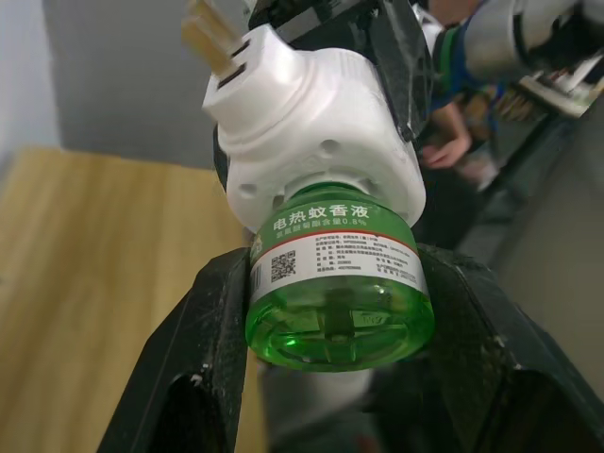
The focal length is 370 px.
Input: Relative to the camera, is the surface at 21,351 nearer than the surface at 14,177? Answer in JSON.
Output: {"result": true}
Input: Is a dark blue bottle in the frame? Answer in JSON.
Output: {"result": false}
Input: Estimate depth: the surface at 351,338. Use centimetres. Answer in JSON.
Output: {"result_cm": 8.0}
